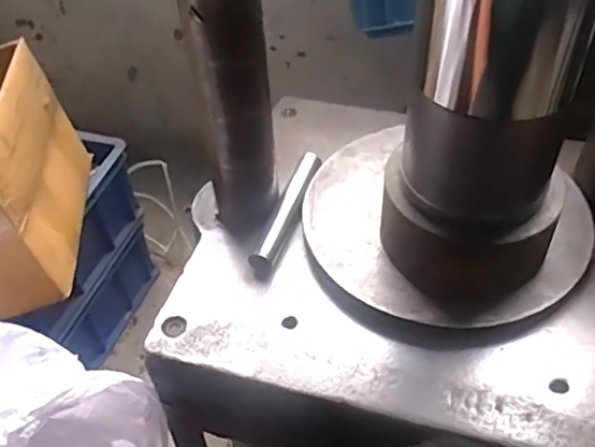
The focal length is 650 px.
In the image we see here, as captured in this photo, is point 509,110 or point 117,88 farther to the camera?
point 117,88

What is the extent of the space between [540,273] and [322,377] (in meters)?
0.213

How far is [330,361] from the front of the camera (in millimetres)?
539

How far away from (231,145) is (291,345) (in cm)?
18.4

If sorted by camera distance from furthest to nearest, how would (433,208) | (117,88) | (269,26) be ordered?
(117,88)
(269,26)
(433,208)

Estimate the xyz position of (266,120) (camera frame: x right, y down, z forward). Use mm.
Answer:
(-27, -91, 587)

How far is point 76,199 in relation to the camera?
0.872 m

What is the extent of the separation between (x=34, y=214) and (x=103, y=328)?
345 millimetres

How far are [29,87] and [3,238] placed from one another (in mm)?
224

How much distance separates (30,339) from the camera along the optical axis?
2.184 ft

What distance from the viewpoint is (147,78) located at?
4.352ft

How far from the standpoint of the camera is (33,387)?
0.651 m

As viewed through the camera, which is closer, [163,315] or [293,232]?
[163,315]

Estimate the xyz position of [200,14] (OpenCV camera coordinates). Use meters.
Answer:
(-0.072, -0.154, 0.491)

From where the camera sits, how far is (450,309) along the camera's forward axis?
0.540 metres

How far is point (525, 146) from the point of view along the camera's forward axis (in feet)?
1.545

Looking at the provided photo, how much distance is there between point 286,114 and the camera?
779 mm

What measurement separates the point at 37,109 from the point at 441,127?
552mm

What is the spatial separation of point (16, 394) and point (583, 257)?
55.8cm

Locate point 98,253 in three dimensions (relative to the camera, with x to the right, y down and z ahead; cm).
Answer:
(-30.6, 4.6, 99.7)

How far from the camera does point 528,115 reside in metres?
0.457

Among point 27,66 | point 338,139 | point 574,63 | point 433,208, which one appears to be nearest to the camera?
point 574,63

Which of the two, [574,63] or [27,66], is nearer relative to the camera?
[574,63]
